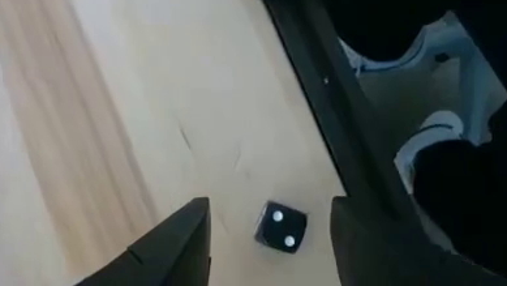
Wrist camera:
how far is the small black die at column 280, row 227 from the dark table rail at column 317, row 71 in real life -> Straight line: 5.6 cm.
check: width of the small black die at column 280, row 227 < 3.4 cm? -> Yes.
distance camera the small black die at column 280, row 227 -> Roughly 13.6 cm.
